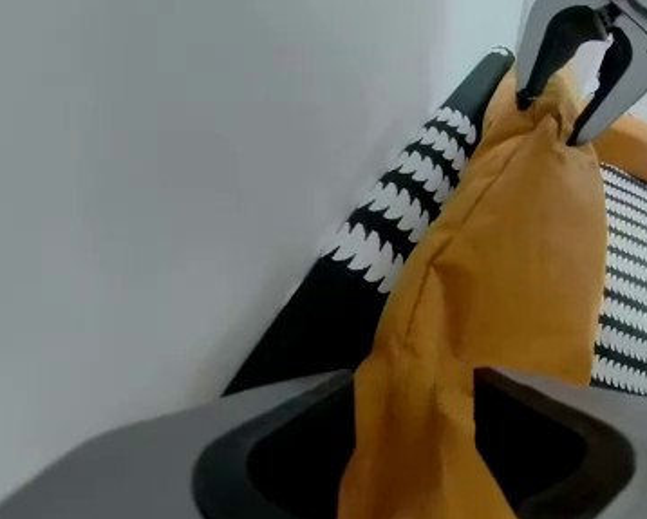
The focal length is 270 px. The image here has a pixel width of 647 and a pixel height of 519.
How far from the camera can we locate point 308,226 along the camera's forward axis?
0.256 meters

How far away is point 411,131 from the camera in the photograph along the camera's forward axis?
336mm

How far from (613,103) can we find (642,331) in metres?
0.536

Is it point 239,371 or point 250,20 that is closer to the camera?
point 250,20

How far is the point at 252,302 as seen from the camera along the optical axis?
234mm

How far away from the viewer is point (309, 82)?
0.192 m

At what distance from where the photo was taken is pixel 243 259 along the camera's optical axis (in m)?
0.214

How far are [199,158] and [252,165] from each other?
39mm

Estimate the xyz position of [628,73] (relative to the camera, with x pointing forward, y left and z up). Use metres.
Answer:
(0.077, -0.180, 0.122)

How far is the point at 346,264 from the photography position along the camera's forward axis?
27.0 centimetres

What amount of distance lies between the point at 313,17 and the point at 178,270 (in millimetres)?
194

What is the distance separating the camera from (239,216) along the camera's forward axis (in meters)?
0.198

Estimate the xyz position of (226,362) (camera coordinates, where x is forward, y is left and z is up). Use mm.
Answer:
(230, 83, -84)

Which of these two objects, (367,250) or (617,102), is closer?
(617,102)

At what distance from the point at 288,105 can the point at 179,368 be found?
202 millimetres

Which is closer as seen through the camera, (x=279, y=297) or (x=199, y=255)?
(x=199, y=255)

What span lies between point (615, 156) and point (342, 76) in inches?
32.00

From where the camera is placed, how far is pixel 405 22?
231 millimetres

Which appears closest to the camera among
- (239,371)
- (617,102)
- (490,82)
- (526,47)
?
(617,102)

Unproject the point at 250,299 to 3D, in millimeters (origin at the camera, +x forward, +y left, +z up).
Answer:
(231, 60, -32)

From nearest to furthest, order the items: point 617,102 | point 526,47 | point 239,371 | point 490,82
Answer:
point 617,102, point 526,47, point 239,371, point 490,82

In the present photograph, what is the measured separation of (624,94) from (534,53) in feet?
0.253

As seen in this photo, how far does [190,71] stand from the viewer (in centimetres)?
13.1
